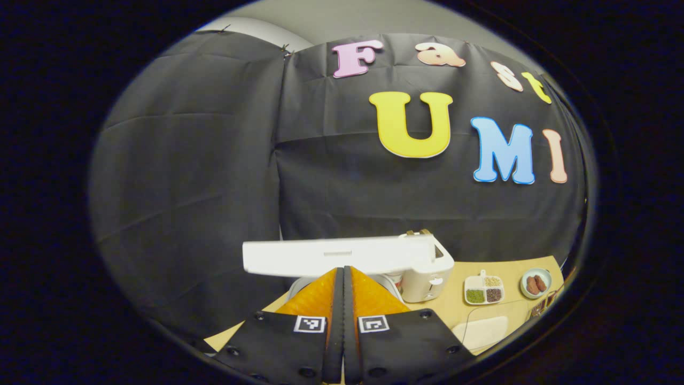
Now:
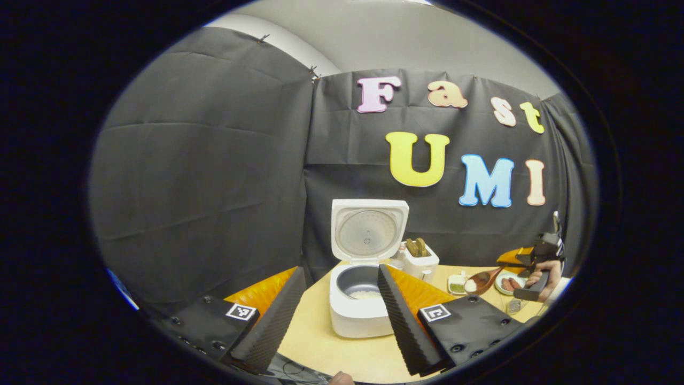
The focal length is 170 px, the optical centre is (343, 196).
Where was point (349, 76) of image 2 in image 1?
[323, 47]
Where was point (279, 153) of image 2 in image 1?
[241, 133]
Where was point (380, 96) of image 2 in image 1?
[359, 59]
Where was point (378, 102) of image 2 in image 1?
[357, 65]
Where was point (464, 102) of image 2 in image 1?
[461, 62]
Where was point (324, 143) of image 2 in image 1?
[296, 116]
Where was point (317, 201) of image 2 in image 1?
[293, 186]
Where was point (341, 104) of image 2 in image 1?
[314, 73]
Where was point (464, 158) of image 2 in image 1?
[474, 121]
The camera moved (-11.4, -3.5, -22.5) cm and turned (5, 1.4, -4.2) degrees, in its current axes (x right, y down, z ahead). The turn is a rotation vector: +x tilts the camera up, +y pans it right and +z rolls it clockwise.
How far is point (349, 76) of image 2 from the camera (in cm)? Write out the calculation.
Match in image 1: (323, 47)
Lens distortion: too large to triangulate
Estimated depth ≈ 102.2 cm
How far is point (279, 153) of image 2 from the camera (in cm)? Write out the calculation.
Match in image 1: (241, 133)
Lens distortion: too large to triangulate
Estimated depth ≈ 91.0 cm
